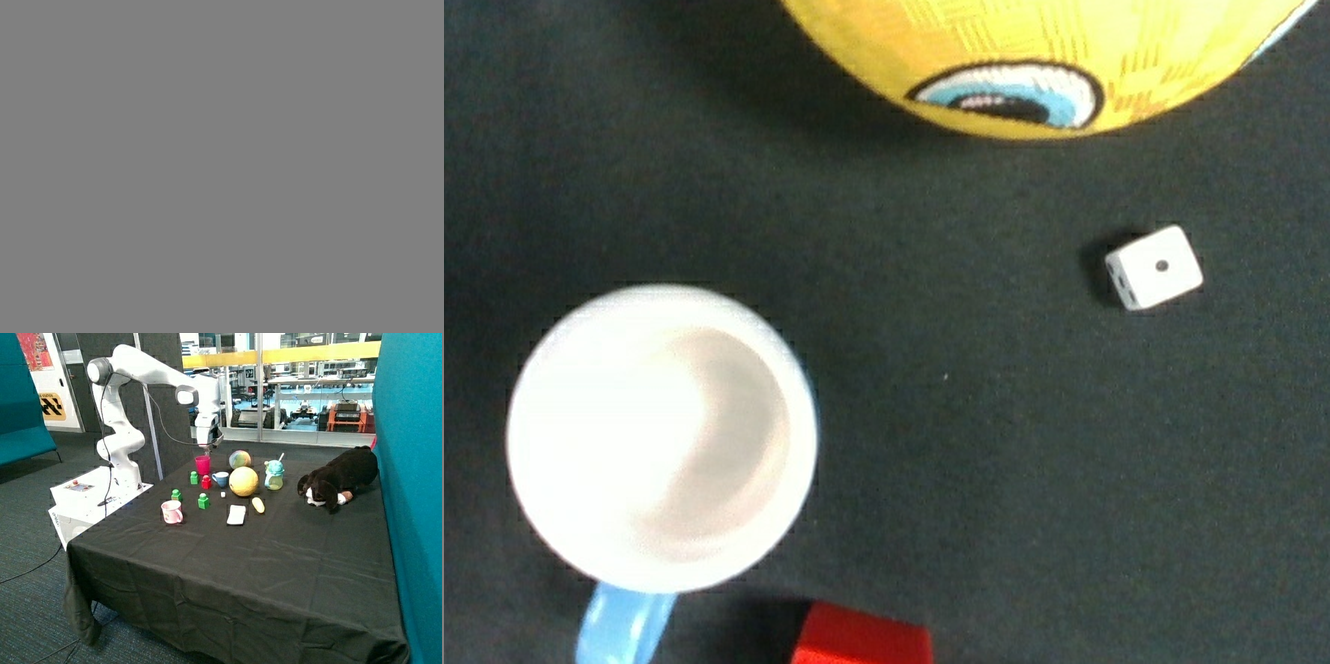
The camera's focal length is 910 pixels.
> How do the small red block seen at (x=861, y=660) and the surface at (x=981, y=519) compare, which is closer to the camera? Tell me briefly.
It looks like the small red block seen at (x=861, y=660) is nearer.
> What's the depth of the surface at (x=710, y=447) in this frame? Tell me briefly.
About 22.9 centimeters.
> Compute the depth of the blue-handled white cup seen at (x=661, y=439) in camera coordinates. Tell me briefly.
Roughly 22.6 centimeters.
